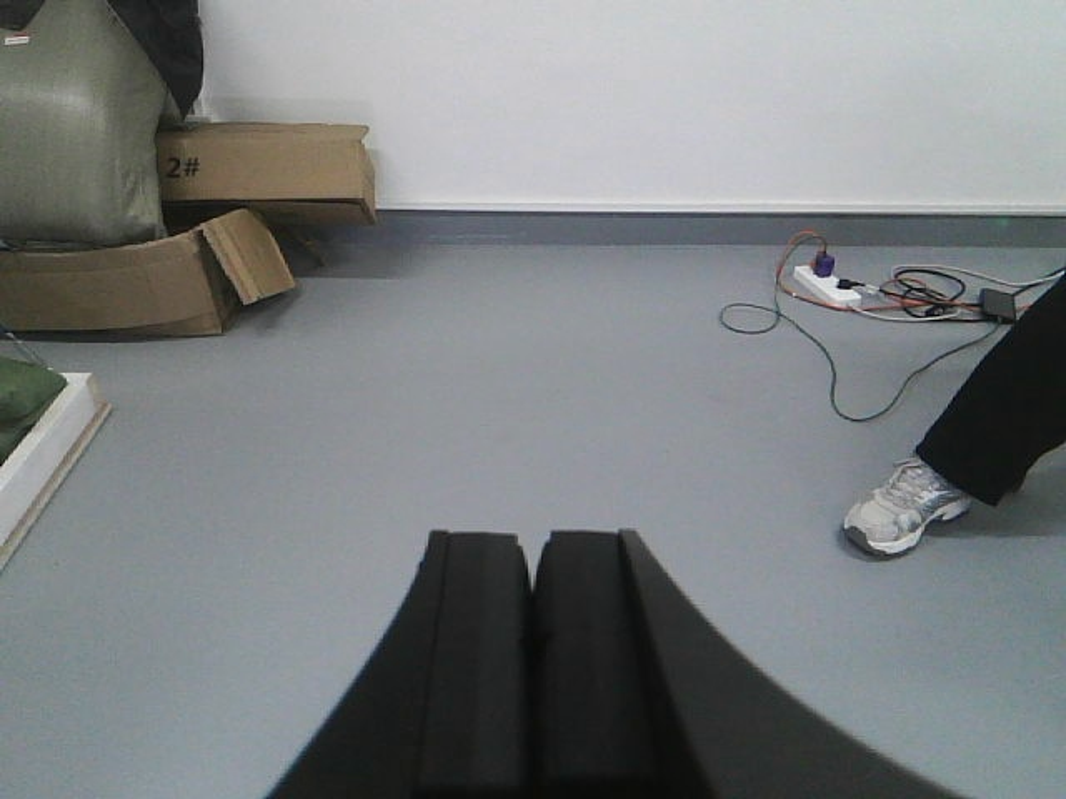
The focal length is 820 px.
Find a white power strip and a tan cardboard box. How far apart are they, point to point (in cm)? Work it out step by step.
White power strip: at (823, 290), depth ~ 221.5 cm
Tan cardboard box: at (297, 173), depth ~ 205.5 cm
Gap in the image plane ~ 138.6 cm
Depth gap = 221.5 - 205.5 = 16.0 cm
Total distance = sqrt(gap in the image plane**2 + depth gap**2) = sqrt(138.6**2 + 16.0**2) = 139.5 cm
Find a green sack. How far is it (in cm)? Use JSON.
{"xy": [30, 387], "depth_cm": 152.8}
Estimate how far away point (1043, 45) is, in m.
2.199
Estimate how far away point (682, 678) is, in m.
0.090
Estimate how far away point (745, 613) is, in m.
1.304
